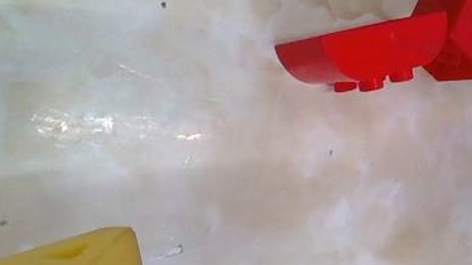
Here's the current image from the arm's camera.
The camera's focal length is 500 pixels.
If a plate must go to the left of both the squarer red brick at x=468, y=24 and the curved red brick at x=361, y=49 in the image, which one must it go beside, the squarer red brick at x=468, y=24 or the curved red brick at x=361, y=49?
The curved red brick.
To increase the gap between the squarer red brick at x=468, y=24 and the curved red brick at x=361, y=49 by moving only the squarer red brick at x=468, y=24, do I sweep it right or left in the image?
Right.
